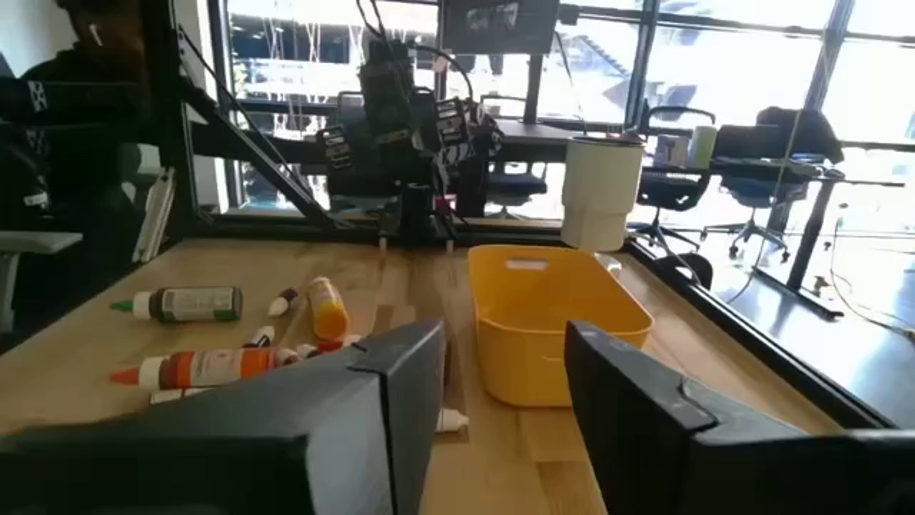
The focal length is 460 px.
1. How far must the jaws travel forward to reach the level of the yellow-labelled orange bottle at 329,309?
12.3 inches
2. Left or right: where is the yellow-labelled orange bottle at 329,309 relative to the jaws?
left
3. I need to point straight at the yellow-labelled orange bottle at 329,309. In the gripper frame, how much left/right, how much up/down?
left by 5.7 inches; down by 6.0 inches
